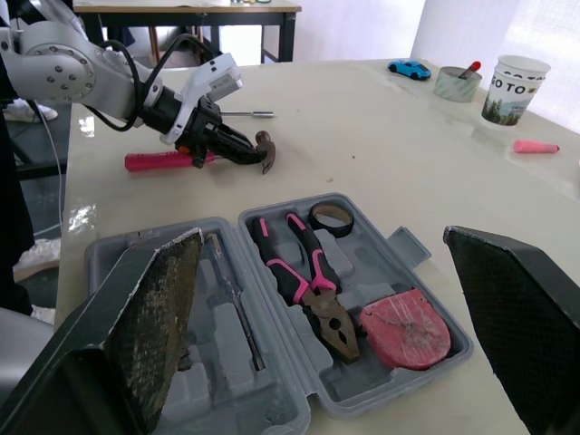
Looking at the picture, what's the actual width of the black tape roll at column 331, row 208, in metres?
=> about 0.041 metres
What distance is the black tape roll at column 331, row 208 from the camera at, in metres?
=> about 0.350 metres
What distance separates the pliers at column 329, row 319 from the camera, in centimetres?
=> about 25.2 centimetres
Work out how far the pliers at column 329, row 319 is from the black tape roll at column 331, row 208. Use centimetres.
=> about 12.8 centimetres
